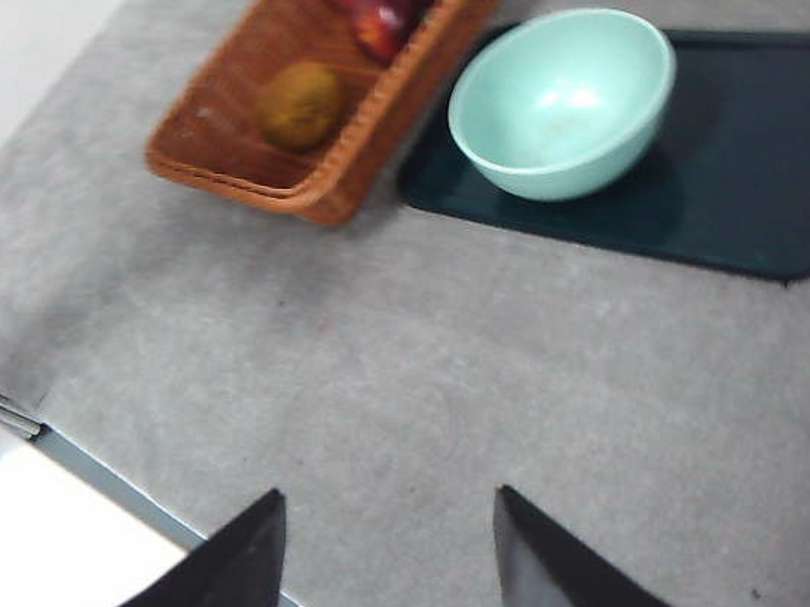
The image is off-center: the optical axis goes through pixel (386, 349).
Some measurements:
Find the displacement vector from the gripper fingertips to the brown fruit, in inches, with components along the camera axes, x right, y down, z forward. (-2.4, -8.1, 14.0)
